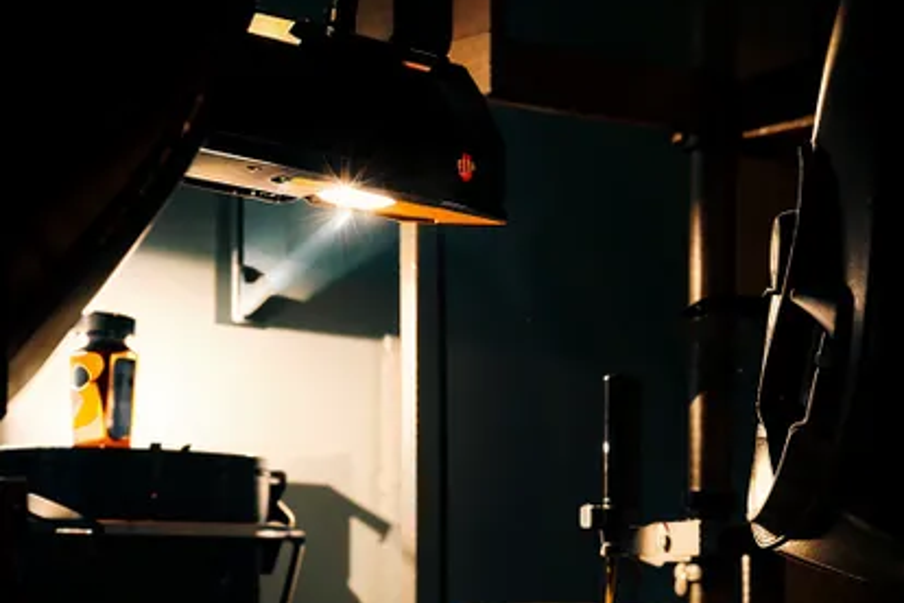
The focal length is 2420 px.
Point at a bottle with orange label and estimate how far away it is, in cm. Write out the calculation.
Location: (103, 381)
Edge pixels: (101, 446), (108, 313)
Span in pixels = √((108 - 101)² + (446 - 313)²) = 133 px
True span ≈ 7.6 cm
Depth = focal length × true span / span in pixels = 2420 × 7.6 / 133 = 138.3 cm
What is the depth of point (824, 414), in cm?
77.0
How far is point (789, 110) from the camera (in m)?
1.44
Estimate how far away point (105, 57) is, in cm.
72.9
